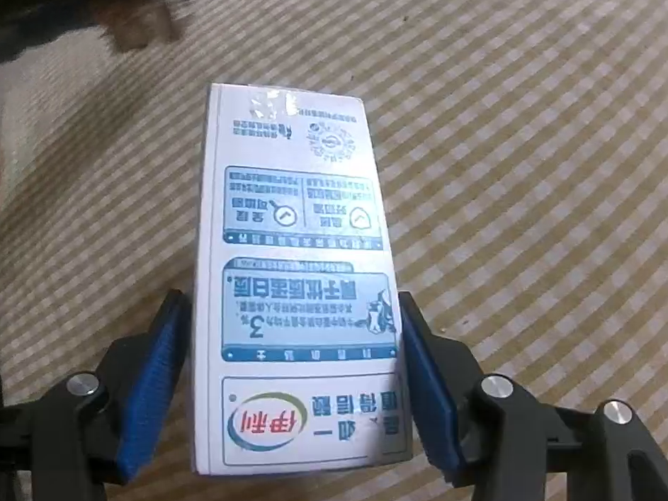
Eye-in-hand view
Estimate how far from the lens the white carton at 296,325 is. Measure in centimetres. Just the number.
9.8

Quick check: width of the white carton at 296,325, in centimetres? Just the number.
4.9

